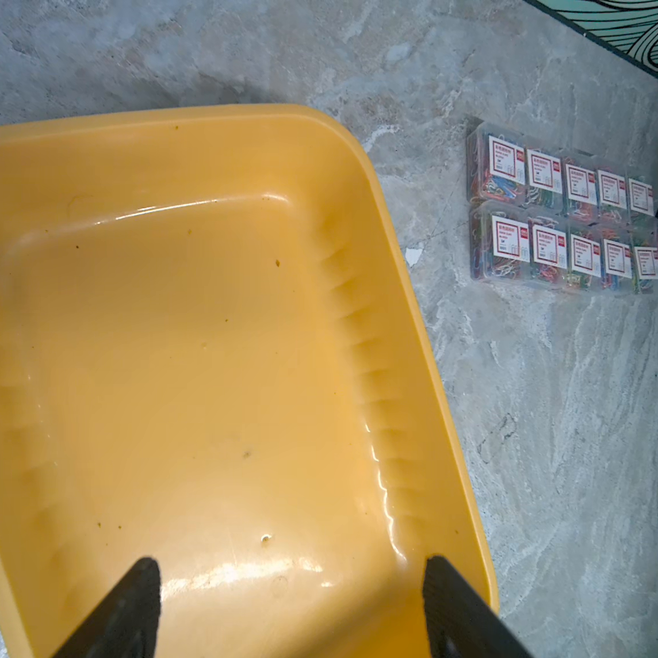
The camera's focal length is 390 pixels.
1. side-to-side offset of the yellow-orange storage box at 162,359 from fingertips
left by 0.085 m
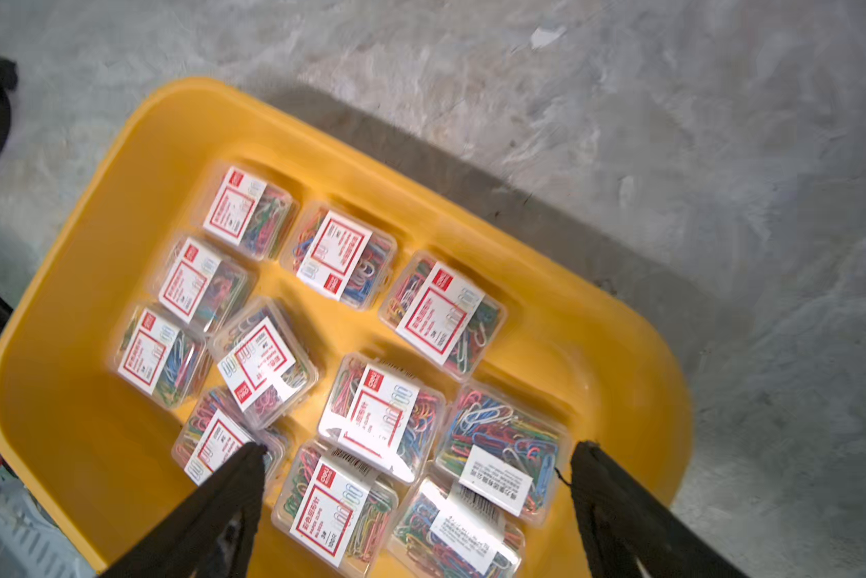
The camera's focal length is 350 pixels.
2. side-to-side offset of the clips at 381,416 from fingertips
left by 0.019 m
